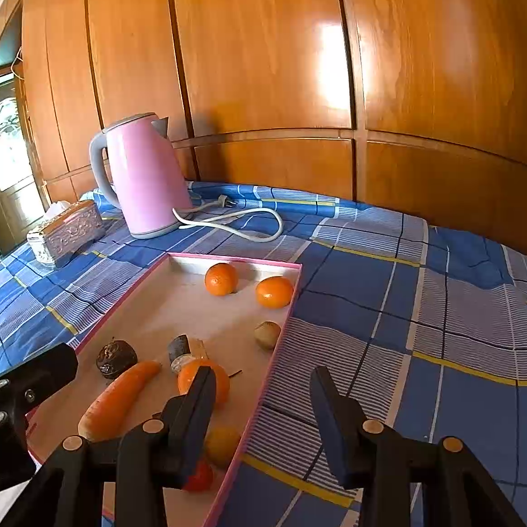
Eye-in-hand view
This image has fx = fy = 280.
### Assuming identical actual sizes, which would cover fewer pixels: the orange near (274, 292) or the pink kettle near (148, 179)?
The pink kettle

### In a horizontally mirrored copy of this shot, the orange near (274, 292) sits on which side of the pink kettle near (148, 179), left or right?
Left

### Suppose a depth sensor's output is colored so far things are bright and near things are dark. Which of the pink kettle near (148, 179) or the small yellow fruit near (221, 439) shows up darker?
The small yellow fruit

### Would the camera flash's light be stronger by the time it reached the orange near (274, 292) than at the small yellow fruit near (221, 439)?
No

### A horizontal line sweeps up the photo from the bottom edge. Which of the orange near (274, 292) or the small yellow fruit near (221, 439) does it touch first?
The small yellow fruit

### If the tray near (168, 304) is the target, which direction of camera turn would worsen the aim, right or left?
Right

